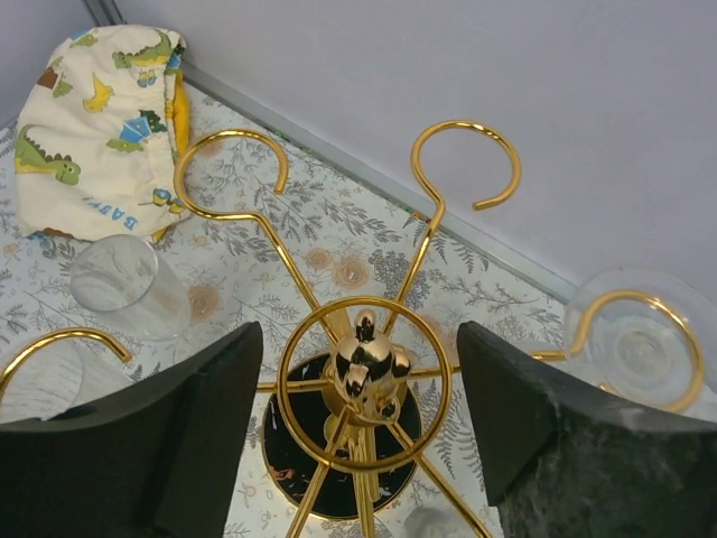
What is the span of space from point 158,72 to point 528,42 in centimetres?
45.9

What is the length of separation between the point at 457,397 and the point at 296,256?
0.237 metres

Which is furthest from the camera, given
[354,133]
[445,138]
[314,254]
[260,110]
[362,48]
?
[260,110]

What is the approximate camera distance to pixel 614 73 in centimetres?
31.2

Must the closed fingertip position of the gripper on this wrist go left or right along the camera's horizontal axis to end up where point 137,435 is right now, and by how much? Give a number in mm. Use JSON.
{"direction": "left", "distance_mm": 35}

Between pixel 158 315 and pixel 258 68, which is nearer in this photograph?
pixel 158 315

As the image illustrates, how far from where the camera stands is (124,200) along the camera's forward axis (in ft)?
1.559

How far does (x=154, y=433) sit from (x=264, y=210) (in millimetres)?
478

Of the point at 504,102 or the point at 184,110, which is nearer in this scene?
the point at 504,102

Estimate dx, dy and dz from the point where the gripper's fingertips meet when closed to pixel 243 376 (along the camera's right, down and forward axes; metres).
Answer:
(-0.034, 0.011, -0.021)

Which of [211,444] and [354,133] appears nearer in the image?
[211,444]

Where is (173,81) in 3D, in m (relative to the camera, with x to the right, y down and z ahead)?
(-0.246, -0.250, 0.563)

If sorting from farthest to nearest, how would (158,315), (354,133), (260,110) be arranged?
(260,110)
(354,133)
(158,315)

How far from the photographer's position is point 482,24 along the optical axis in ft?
1.112

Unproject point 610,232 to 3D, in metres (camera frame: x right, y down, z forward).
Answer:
(0.248, -0.042, 0.435)

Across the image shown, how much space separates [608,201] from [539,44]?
16.3cm

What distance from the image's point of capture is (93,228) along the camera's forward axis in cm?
46.2

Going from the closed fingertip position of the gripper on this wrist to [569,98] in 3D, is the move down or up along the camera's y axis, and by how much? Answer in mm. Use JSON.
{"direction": "up", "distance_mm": 159}

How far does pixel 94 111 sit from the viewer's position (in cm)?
53.6

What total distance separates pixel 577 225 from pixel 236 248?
1.229ft

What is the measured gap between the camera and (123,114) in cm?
52.9

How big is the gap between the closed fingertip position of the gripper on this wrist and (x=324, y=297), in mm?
345

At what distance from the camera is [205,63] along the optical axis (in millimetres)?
610

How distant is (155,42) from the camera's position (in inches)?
22.49

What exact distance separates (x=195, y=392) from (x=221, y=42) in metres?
0.579

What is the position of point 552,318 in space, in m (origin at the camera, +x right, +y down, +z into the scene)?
(0.216, 0.051, 0.495)

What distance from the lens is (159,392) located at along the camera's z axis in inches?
3.35
